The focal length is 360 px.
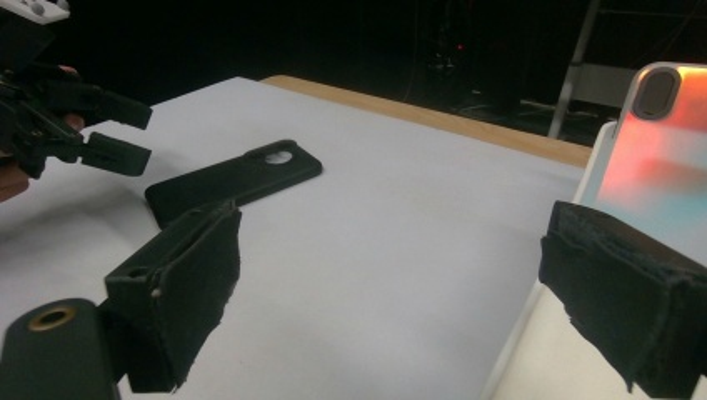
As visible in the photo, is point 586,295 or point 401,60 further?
point 401,60

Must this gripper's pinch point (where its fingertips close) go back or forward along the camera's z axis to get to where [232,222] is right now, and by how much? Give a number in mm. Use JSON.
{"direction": "back", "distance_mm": 25}

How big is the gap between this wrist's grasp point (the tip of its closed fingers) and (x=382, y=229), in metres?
0.196

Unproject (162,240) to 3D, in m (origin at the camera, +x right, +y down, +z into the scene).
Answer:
(-0.038, 0.008, 0.072)

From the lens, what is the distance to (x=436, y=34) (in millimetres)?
1891

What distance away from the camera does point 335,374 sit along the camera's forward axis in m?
0.207

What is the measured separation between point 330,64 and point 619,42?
1162mm

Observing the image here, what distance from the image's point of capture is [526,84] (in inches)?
66.42

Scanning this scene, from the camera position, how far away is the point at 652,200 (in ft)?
0.776

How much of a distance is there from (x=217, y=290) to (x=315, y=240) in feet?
0.716

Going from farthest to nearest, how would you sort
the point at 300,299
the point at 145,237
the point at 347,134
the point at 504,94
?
the point at 504,94 → the point at 347,134 → the point at 145,237 → the point at 300,299

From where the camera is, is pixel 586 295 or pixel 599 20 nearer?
pixel 586 295

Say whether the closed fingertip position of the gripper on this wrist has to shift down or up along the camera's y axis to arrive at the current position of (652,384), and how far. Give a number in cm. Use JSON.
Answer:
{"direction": "down", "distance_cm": 2.6}

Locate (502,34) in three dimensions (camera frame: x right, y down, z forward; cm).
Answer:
(70.3, -77.6, 169.1)

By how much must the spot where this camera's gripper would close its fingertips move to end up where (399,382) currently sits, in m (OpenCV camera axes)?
(0.017, 0.096, 0.090)

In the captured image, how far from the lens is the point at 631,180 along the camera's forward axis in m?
0.240

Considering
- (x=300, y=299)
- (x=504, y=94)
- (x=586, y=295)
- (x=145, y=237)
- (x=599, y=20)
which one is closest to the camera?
(x=586, y=295)

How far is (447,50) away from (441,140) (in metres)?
1.768

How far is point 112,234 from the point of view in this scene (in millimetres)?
313

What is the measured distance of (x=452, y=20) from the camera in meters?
1.916

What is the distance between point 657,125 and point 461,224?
5.75 inches

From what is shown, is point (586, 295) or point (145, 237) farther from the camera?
point (145, 237)

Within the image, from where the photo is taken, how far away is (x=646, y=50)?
4.571 ft

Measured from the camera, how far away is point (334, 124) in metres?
0.482

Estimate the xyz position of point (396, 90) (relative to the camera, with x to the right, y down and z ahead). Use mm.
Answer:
(192, -483, 1611)

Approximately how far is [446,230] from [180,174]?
284mm
